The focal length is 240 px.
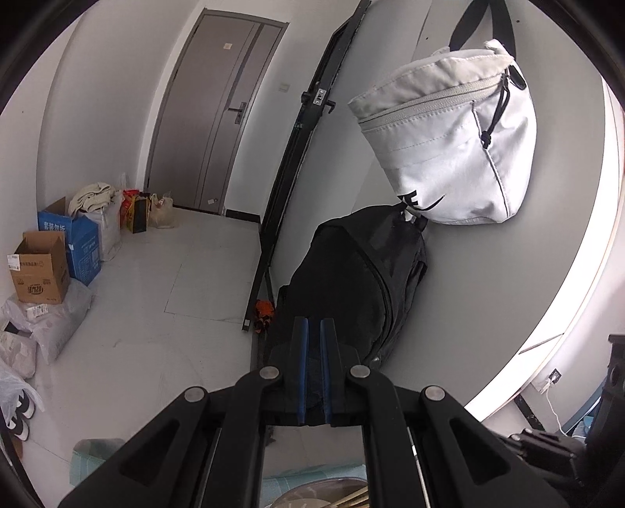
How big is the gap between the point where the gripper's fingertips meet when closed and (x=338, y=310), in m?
0.209

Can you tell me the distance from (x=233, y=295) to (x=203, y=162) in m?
1.413

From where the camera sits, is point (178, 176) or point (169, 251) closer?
point (169, 251)

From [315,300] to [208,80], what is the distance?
2218 millimetres

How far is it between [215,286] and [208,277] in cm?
9.0

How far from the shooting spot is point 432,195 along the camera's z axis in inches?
9.78

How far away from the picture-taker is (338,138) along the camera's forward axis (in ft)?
2.645

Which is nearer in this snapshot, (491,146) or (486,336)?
(491,146)

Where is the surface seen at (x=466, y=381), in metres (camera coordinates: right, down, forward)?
(0.210, 0.156, 0.251)

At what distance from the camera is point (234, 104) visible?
168.2cm

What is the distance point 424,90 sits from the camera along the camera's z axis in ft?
0.498

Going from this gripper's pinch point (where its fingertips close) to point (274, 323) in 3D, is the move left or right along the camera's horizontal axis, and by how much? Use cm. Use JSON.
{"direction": "left", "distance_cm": 8.7}

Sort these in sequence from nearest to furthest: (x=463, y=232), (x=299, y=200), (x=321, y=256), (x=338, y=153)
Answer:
(x=463, y=232) < (x=321, y=256) < (x=338, y=153) < (x=299, y=200)

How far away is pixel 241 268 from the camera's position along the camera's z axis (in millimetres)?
1480

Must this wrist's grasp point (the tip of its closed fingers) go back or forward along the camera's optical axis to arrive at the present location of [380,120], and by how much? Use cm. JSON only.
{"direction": "forward", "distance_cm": 7.1}

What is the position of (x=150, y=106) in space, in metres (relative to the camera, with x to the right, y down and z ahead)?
(-1.404, -1.399, 1.385)

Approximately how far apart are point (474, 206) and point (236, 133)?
213.6 centimetres

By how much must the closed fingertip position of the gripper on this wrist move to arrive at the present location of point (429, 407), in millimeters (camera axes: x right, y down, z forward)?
(34, 6, -75)

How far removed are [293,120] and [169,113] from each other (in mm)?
1157

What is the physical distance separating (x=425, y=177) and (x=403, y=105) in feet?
0.288

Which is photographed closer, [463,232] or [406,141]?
[406,141]

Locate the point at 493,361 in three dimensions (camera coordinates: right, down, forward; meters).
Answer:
(0.229, 0.119, 0.223)

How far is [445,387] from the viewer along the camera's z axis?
0.917 feet

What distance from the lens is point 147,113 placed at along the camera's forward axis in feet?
4.584

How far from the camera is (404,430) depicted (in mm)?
48

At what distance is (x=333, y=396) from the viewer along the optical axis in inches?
2.55

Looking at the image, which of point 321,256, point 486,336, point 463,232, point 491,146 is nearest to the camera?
point 491,146
